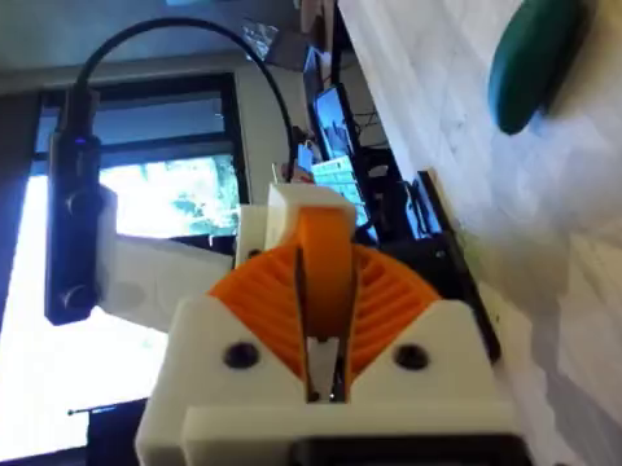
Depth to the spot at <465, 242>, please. approx. 41.2 cm
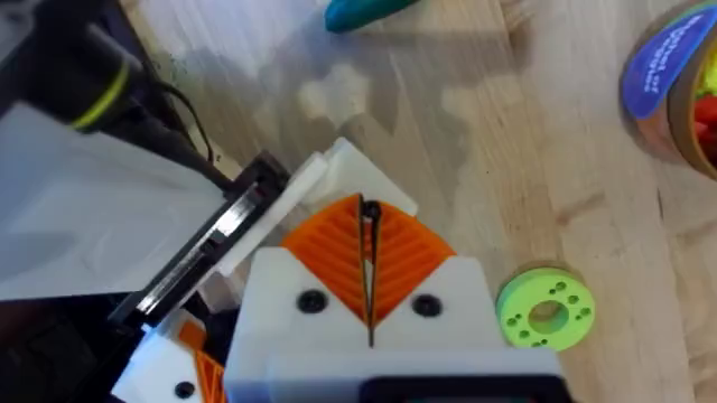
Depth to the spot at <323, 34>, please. approx. 33.4 cm
